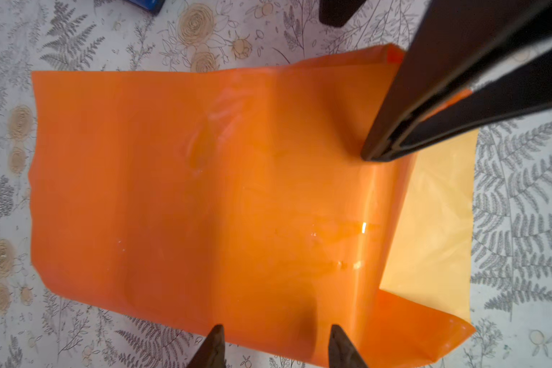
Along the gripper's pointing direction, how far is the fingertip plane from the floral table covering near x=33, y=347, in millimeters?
Approx. 97 millimeters.
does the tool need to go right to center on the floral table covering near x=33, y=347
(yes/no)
no
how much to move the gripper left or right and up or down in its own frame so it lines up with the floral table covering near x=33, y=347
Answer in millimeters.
261 millimeters to the left and 159 millimeters down.
